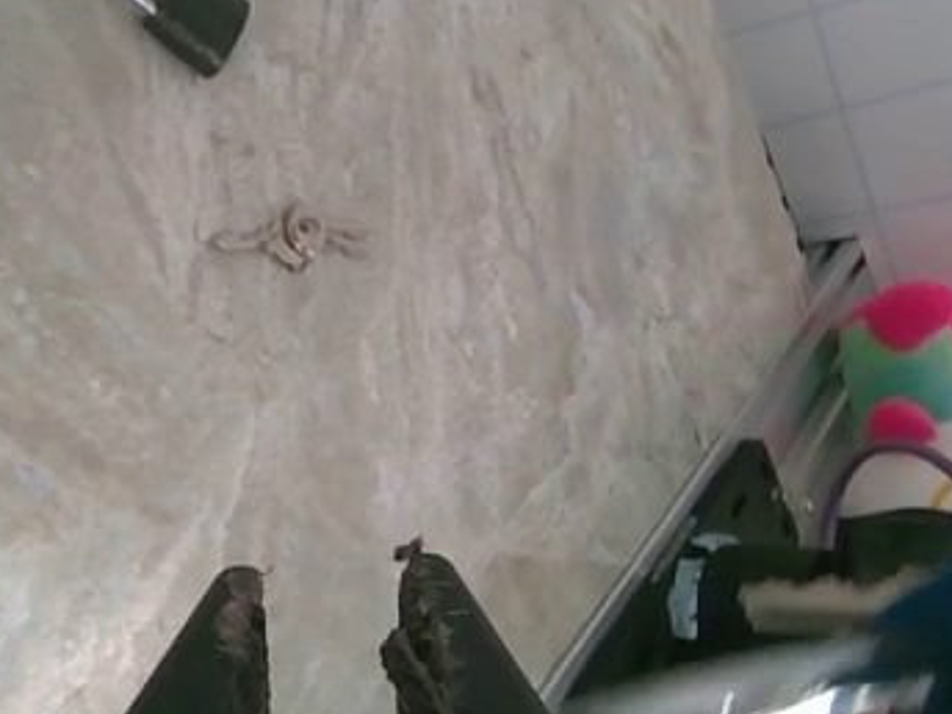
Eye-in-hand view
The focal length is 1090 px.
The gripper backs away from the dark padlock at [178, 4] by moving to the right.
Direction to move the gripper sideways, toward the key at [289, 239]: left.
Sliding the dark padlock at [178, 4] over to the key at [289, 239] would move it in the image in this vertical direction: down.
